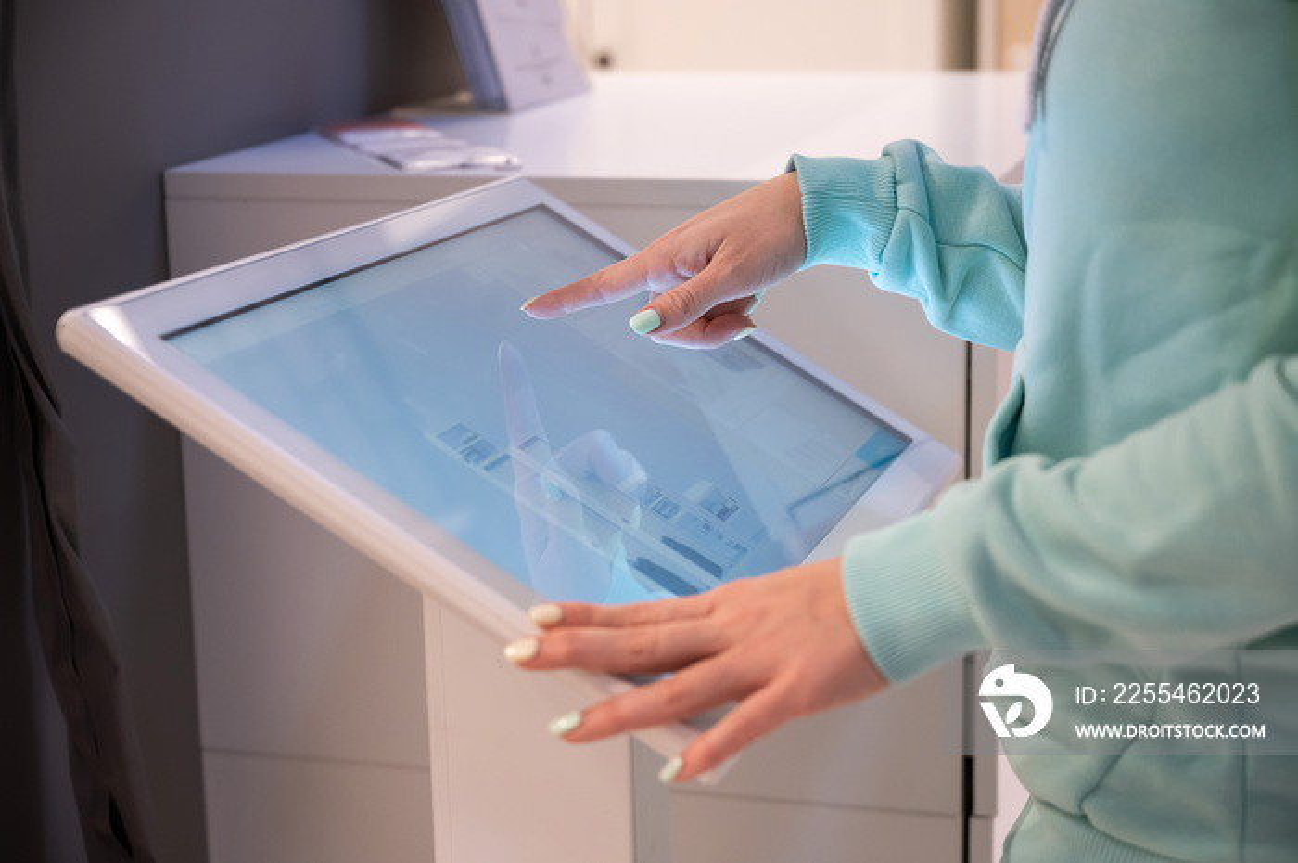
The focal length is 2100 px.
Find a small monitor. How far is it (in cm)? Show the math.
Location: (505, 411)
Edges: (67, 314), (928, 500)
Apparent size = √((928 - 67)² + (500 - 314)²) = 881 px
Actual size ≈ 47.0 cm
Distance = focal length · actual size / apparent size = 2100 · 47.0 / 881 = 112.0 cm
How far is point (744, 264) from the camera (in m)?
1.19
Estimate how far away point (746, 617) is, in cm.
93.5
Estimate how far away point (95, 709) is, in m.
1.50
